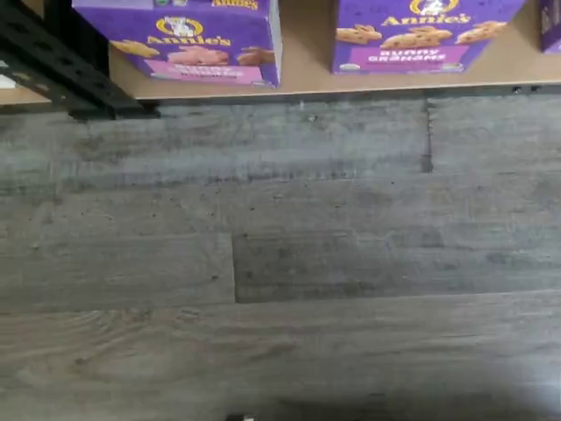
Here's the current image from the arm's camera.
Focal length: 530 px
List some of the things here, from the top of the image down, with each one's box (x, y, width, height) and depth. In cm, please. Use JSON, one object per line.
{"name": "purple snack box", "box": [73, 0, 209, 86], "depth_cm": 42.1}
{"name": "purple snack box", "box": [332, 0, 192, 75], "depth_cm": 44.9}
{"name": "metal shelf", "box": [0, 0, 153, 118], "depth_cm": 42.0}

